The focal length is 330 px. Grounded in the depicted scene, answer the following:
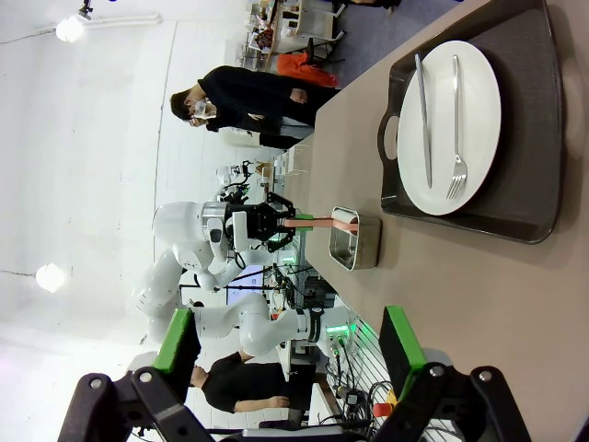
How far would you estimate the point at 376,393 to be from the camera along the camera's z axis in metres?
0.917

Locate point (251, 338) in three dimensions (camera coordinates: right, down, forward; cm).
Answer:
(-14.9, 37.5, 108.6)

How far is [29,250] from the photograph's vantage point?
3716mm

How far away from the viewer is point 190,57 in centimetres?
401.0

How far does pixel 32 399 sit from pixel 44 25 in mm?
4997

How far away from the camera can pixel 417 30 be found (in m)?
2.027

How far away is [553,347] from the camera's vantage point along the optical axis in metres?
0.250

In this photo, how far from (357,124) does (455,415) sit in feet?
2.739

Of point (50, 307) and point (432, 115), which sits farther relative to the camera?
point (50, 307)

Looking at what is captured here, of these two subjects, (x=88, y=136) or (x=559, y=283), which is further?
(x=88, y=136)

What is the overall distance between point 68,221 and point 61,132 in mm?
1253

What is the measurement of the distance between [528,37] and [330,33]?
3918 mm

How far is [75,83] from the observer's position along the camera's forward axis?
3.635 metres

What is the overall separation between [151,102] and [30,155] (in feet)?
6.416

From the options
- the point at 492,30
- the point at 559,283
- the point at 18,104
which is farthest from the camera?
the point at 18,104

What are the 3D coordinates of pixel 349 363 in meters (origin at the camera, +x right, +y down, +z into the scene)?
(0.192, 0.483, 1.117)

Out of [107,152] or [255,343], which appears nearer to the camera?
[255,343]

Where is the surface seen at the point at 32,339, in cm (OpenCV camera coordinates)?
(-345.5, 146.1, 323.5)

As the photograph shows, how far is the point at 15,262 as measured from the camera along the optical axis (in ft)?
11.951

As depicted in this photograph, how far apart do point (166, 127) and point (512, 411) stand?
15.029ft

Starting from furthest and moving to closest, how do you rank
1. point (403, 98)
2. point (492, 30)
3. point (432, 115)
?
1. point (403, 98)
2. point (432, 115)
3. point (492, 30)

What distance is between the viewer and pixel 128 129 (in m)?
3.940

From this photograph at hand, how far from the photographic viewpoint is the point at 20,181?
11.668 feet
